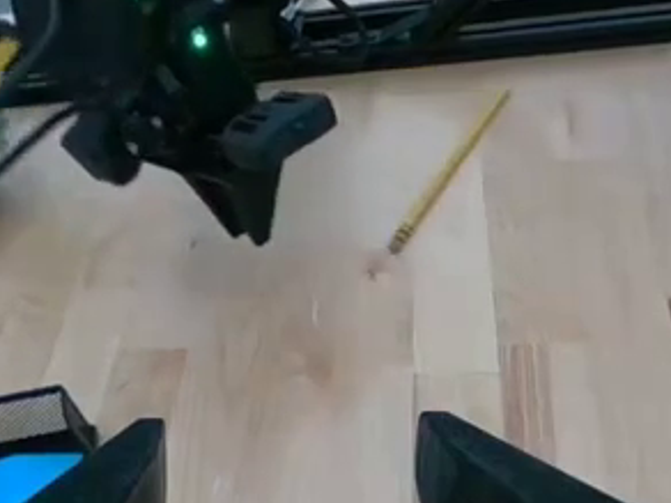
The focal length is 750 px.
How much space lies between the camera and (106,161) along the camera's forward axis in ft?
1.28

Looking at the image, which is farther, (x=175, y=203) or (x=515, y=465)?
(x=175, y=203)

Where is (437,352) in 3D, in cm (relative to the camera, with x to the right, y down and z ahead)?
(5.8, 6.0, 44.8)

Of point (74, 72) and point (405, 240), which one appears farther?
point (405, 240)

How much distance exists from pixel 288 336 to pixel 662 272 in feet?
0.73

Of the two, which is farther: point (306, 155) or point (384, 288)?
point (306, 155)

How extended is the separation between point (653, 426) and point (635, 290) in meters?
0.09

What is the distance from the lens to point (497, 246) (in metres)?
0.50

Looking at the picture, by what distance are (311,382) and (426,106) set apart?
0.27 meters

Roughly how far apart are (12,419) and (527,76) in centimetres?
45.9

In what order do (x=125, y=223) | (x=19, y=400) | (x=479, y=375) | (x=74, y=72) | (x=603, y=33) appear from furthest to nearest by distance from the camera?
(x=603, y=33) > (x=125, y=223) > (x=479, y=375) > (x=19, y=400) > (x=74, y=72)

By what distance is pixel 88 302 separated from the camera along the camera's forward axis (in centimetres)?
50.6

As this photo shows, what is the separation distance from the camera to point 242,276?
1.658ft

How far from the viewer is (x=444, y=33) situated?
637mm

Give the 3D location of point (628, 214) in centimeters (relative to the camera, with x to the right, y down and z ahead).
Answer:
(18.2, -2.2, 50.8)

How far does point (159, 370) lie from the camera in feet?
1.50

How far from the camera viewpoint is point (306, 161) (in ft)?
1.90

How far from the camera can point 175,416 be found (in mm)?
433

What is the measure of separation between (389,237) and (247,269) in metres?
0.10

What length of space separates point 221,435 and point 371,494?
0.09 metres

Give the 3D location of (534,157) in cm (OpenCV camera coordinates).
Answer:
(13.5, -6.4, 55.4)

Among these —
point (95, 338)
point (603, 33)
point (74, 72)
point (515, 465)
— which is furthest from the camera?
point (603, 33)

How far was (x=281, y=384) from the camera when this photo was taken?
0.44 metres
